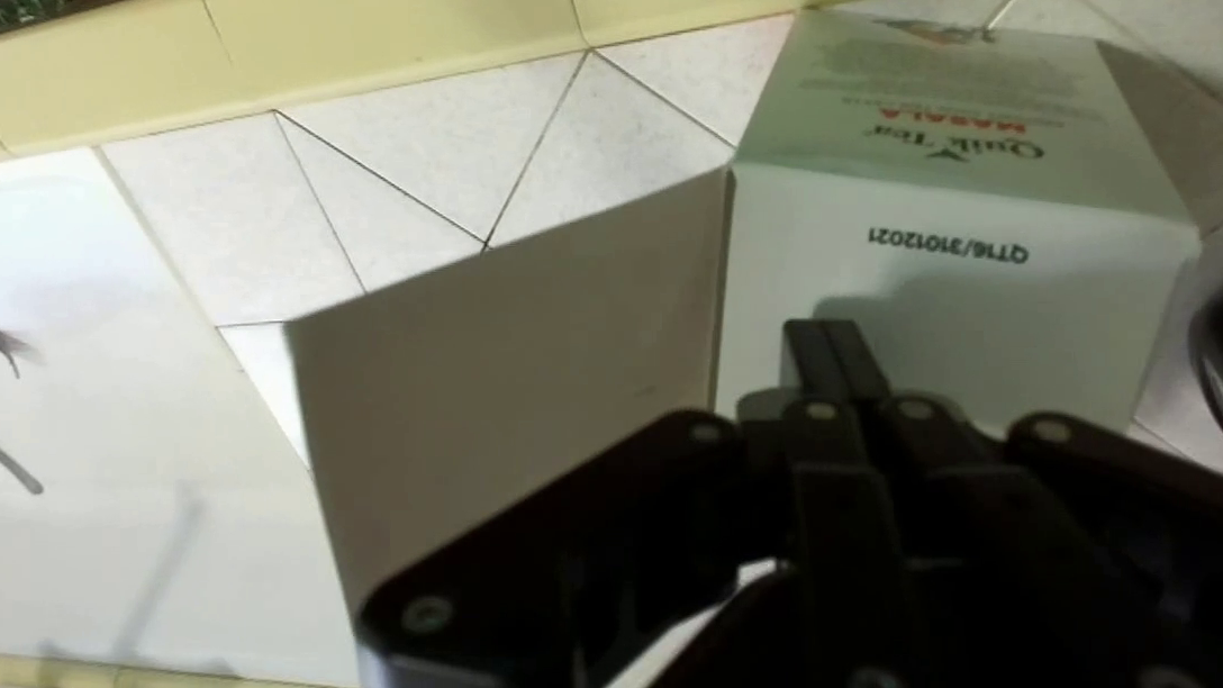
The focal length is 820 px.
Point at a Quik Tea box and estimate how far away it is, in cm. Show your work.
Pixel: (957, 190)
Opposite edges: (734, 207), (1199, 244)
Apparent span = √((1199 - 734)² + (244 - 207)²) = 466 px
Actual span ≈ 9.1 cm
Distance = focal length · actual span / apparent span = 820 · 9.1 / 466 = 16.0 cm
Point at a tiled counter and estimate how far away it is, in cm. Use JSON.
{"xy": [637, 133], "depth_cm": 32.2}
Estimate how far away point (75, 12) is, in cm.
35.5
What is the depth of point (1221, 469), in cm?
33.8
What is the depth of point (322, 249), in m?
0.399
